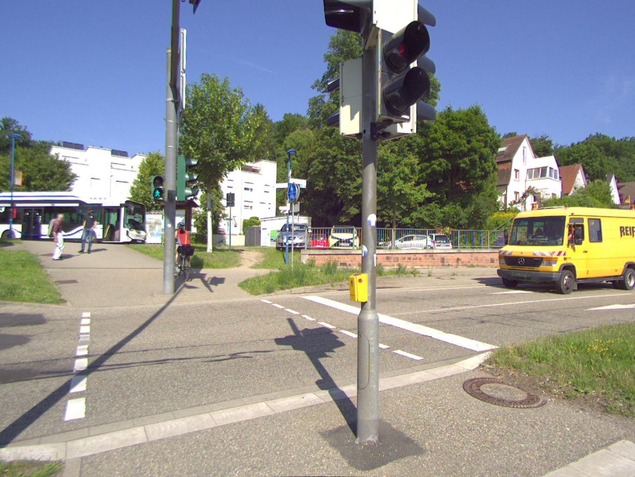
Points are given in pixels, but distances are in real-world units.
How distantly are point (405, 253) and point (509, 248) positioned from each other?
6960 mm

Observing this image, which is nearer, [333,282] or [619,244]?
[333,282]

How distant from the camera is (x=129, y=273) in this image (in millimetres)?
11599

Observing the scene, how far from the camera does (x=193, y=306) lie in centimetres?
801

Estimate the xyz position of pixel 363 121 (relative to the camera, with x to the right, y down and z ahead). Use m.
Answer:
(0.34, -0.82, 2.86)

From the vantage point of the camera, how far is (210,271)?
12.8 metres

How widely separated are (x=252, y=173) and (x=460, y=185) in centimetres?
3340

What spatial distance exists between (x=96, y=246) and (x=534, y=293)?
1673cm

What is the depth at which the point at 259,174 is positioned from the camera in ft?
203

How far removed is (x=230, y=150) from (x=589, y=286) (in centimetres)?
1397

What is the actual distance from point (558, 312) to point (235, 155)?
13.1 m

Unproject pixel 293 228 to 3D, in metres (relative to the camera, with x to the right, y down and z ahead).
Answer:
(-1.25, -0.49, 20.05)

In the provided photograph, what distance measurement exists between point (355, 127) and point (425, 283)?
34.1 ft

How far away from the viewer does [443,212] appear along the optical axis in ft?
119

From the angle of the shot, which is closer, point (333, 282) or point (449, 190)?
point (333, 282)

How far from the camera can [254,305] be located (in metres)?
8.06

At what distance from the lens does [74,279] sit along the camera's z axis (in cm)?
1035

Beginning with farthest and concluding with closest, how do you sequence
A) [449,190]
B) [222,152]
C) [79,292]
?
[449,190] → [222,152] → [79,292]

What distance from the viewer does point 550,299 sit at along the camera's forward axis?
953cm

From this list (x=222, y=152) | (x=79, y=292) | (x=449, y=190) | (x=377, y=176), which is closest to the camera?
(x=79, y=292)

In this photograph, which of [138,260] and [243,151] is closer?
[138,260]

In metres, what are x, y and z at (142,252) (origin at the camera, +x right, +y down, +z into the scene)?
(-7.22, 0.56, 16.18)

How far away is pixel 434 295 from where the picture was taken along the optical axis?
9.79 metres
